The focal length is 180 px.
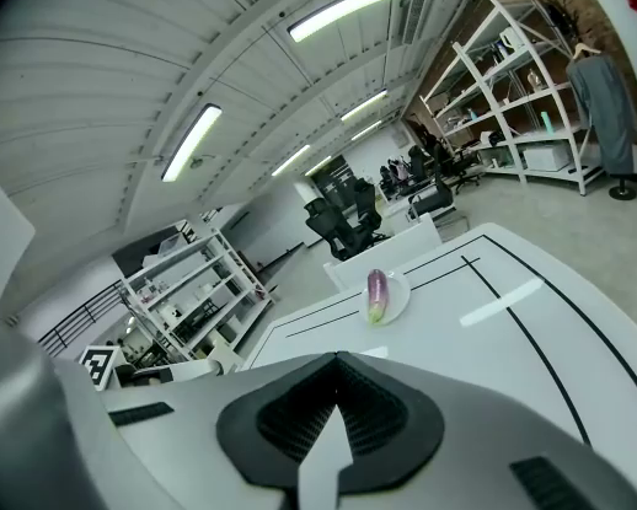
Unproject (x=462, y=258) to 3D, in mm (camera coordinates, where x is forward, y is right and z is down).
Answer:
(317, 297, 5)

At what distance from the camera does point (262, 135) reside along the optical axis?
305.0 cm

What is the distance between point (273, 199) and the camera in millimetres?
4885

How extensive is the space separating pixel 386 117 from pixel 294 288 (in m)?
4.921

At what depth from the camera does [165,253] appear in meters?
2.676

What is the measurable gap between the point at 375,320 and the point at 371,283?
0.084m

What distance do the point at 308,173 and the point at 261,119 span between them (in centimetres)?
222.5

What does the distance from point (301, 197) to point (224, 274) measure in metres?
2.648

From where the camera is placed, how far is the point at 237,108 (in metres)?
2.173

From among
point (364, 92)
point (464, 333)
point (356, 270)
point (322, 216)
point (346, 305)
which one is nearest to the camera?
point (464, 333)

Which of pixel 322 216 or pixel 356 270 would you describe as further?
pixel 322 216

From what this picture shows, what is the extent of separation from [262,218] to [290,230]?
0.877 meters

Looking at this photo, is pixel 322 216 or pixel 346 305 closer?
pixel 346 305

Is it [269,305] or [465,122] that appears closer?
[465,122]

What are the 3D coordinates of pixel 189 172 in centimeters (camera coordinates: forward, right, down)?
(278.7, -223.1, -142.5)

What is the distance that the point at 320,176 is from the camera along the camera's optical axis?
189.99 inches

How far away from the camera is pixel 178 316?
2.453 meters

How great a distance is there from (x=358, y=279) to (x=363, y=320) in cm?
20.5

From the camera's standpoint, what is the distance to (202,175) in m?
3.148

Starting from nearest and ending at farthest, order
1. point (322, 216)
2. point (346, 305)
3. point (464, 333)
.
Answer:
point (464, 333)
point (346, 305)
point (322, 216)

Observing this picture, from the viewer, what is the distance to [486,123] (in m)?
1.832

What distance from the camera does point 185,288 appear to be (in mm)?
2919

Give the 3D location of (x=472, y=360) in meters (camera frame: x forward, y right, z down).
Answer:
(0.158, 0.183, 0.127)
